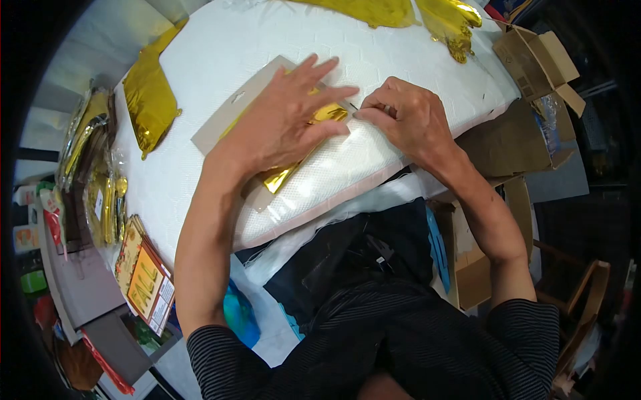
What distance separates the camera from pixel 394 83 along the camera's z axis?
207 mm

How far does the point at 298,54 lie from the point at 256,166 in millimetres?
210

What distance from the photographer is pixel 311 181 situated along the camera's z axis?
10.32 inches

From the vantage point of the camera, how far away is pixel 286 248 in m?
0.465

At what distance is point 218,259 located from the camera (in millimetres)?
215

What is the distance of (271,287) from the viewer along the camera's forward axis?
1.575 feet

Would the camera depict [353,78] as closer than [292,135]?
No

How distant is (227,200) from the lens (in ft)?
0.651

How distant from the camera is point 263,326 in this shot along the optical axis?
3.051 ft

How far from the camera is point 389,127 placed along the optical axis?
22.1 cm

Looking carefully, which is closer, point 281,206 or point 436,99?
point 436,99

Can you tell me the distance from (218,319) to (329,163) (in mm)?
272

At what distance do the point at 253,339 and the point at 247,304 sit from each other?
190 mm

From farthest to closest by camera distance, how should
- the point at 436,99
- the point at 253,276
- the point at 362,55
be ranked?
the point at 253,276
the point at 362,55
the point at 436,99

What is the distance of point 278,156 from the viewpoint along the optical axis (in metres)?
0.202

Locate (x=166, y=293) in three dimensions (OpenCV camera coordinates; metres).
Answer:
(-0.285, 0.143, 0.259)

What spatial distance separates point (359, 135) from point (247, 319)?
0.982m

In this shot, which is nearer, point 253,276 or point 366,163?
point 366,163

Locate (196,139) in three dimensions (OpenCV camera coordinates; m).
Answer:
(-0.194, -0.109, 0.246)

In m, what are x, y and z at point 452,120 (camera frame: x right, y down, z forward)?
(0.196, -0.144, 0.255)

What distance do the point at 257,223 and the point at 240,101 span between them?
18.3 centimetres

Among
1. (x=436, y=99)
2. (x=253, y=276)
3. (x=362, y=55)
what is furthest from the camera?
(x=253, y=276)

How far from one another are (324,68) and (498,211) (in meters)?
0.303
